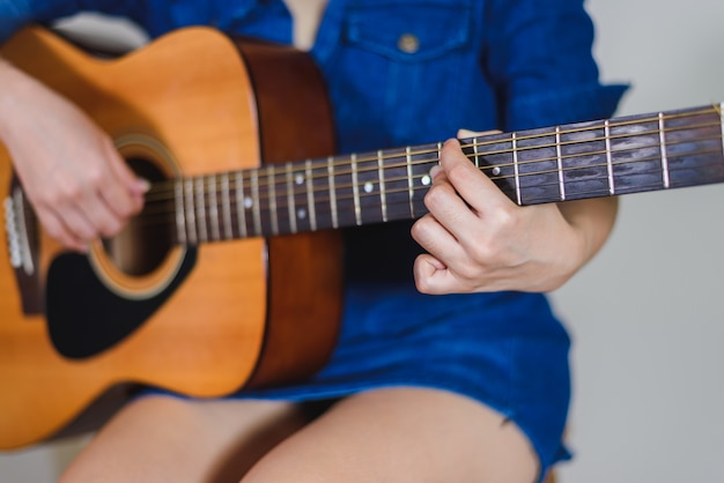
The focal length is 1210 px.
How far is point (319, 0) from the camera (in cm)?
104.1
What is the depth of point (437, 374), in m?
0.910
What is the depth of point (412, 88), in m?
0.990
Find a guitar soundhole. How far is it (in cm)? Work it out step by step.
Location: (143, 229)
Endpoints: (133, 275), (157, 168)
Span in the image = √((157 − 133)² + (275 − 168)²) = 110 px
Real span ≈ 9.5 cm
Depth = focal length × real span / span in the image = 1210 × 9.5 / 110 = 104.5 cm
